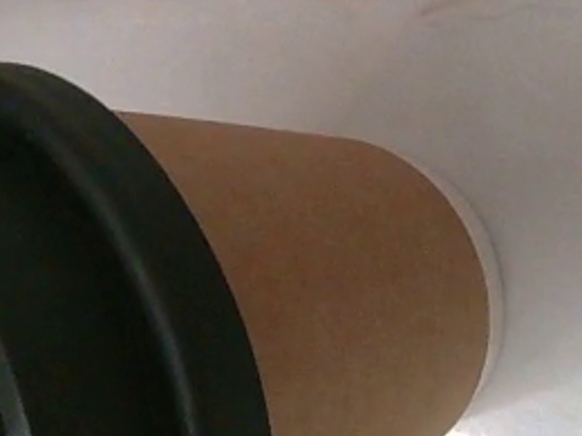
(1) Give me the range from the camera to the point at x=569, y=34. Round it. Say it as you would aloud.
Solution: Six inches
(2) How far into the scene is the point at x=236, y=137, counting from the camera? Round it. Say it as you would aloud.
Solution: Five inches
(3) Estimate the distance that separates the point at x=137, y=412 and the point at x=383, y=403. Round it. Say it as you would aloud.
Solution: Two inches
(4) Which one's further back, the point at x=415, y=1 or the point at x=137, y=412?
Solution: The point at x=415, y=1
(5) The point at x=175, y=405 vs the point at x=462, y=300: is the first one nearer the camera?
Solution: Yes
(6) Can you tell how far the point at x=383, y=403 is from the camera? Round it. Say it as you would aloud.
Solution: Five inches
